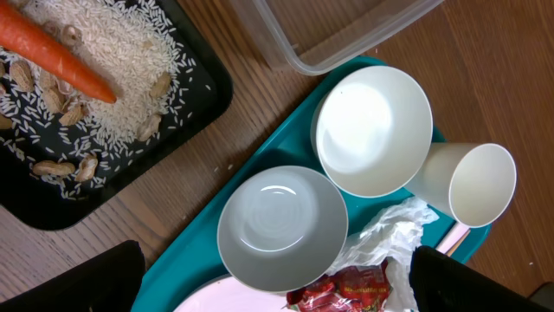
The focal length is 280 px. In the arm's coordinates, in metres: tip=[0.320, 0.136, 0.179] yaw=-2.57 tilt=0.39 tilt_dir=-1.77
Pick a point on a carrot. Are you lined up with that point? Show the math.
Carrot: at (23, 38)
Spot straight below the gripper: (224, 157)
Error right in the picture ≈ -0.134 m
Error up in the picture ≈ 0.093 m
Picture right, in the arm's axes = (cos(yaw), sin(yaw)) = (cos(-2.57), sin(-2.57)) = (-0.841, -0.541)
Picture up, in the arm's axes = (-sin(yaw), cos(yaw)) = (0.541, -0.841)
Move = error right × picture right + error up × picture up = -0.134 × (-0.841, -0.541) + 0.093 × (0.541, -0.841) = (0.163, -0.006) m
New position = tip + move = (0.320, 0.136) + (0.163, -0.006) = (0.483, 0.130) m
Length of the move = √(0.163² + (-0.006)²) = 0.163 m
Lined up (within 0.02 m)? 0.163 ≥ 0.02, so no
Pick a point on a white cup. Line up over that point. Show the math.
White cup: at (462, 181)
Spot straight below the gripper: (224, 157)
Error right in the picture ≈ 0.238 m
Error up in the picture ≈ -0.026 m
Picture right, in the arm's axes = (cos(yaw), sin(yaw)) = (cos(-2.57), sin(-2.57)) = (-0.841, -0.541)
Picture up, in the arm's axes = (-sin(yaw), cos(yaw)) = (0.541, -0.841)
Move = error right × picture right + error up × picture up = 0.238 × (-0.841, -0.541) + (-0.026) × (0.541, -0.841) = (-0.214, -0.107) m
New position = tip + move = (0.320, 0.136) + (-0.214, -0.107) = (0.106, 0.029) m
Length of the move = √((-0.214)² + (-0.107)²) = 0.239 m
Lined up to begin with (within 0.02 m)? 0.239 ≥ 0.02, so no
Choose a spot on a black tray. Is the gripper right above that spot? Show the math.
Black tray: at (31, 199)
Spot straight below the gripper: (224, 157)
Error right in the picture ≈ -0.151 m
Error up in the picture ≈ -0.023 m
Picture right, in the arm's axes = (cos(yaw), sin(yaw)) = (cos(-2.57), sin(-2.57)) = (-0.841, -0.541)
Picture up, in the arm's axes = (-sin(yaw), cos(yaw)) = (0.541, -0.841)
Move = error right × picture right + error up × picture up = -0.151 × (-0.841, -0.541) + (-0.023) × (0.541, -0.841) = (0.115, 0.101) m
New position = tip + move = (0.320, 0.136) + (0.115, 0.101) = (0.435, 0.237) m
Length of the move = √(0.115² + 0.101²) = 0.153 m
Lined up (within 0.02 m)? 0.153 ≥ 0.02, so no
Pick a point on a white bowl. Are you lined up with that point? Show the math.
White bowl: at (283, 221)
Spot straight below the gripper: (224, 157)
Error right in the picture ≈ 0.058 m
Error up in the picture ≈ -0.069 m
Picture right, in the arm's axes = (cos(yaw), sin(yaw)) = (cos(-2.57), sin(-2.57)) = (-0.841, -0.541)
Picture up, in the arm's axes = (-sin(yaw), cos(yaw)) = (0.541, -0.841)
Move = error right × picture right + error up × picture up = 0.058 × (-0.841, -0.541) + (-0.069) × (0.541, -0.841) = (-0.086, 0.027) m
New position = tip + move = (0.320, 0.136) + (-0.086, 0.027) = (0.234, 0.163) m
Length of the move = √((-0.086)² + 0.027²) = 0.090 m
Lined up (within 0.02 m)? 0.090 ≥ 0.02, so no
